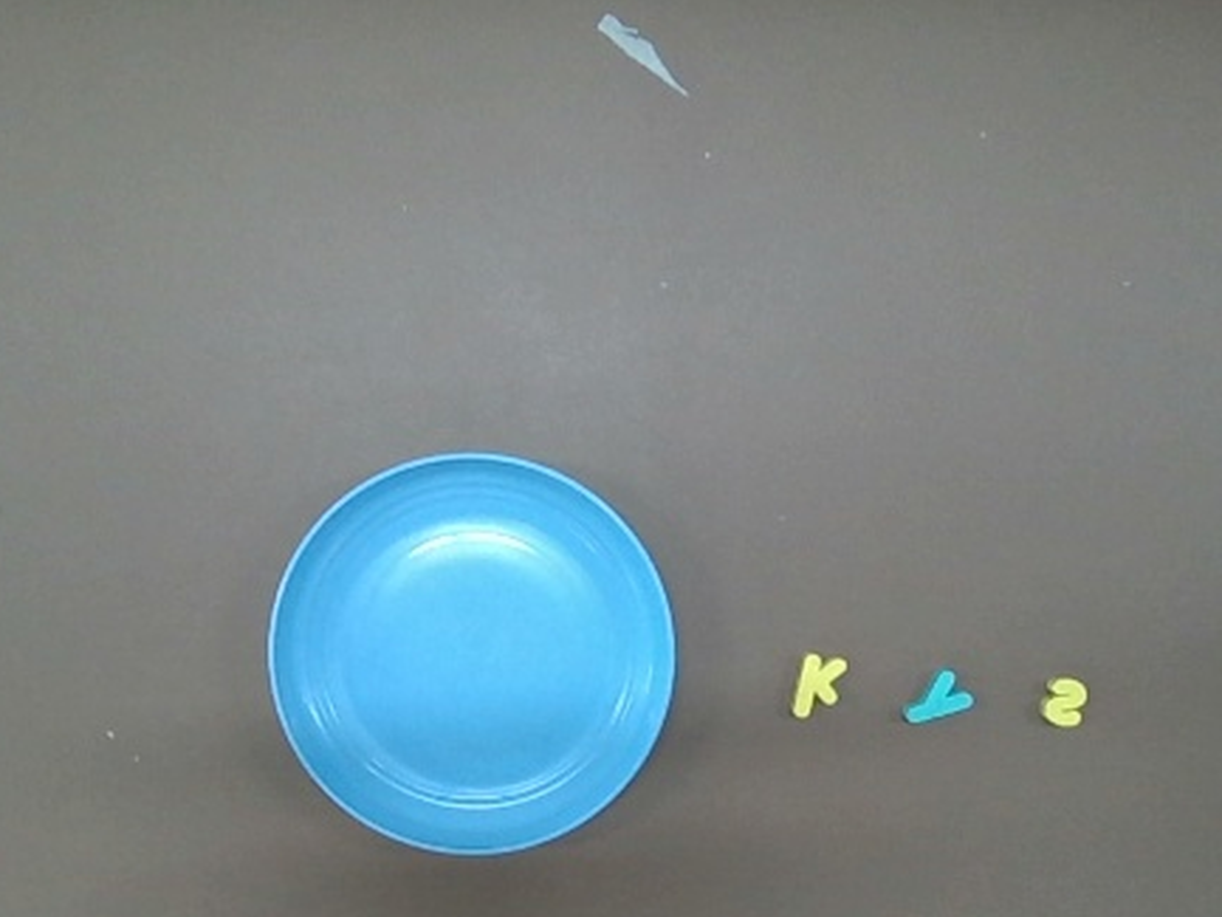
Question: need width of the blue plate @ [469, 616]
Reply in plain English.
Answer: The width across the blue plate @ [469, 616] works out to 196 millimeters.

Question: If I'm looking through this camera, how far away is the blue plate @ [469, 616]? Reply in plain English.
Answer: By my estimate, the blue plate @ [469, 616] is 549 millimeters from the camera.

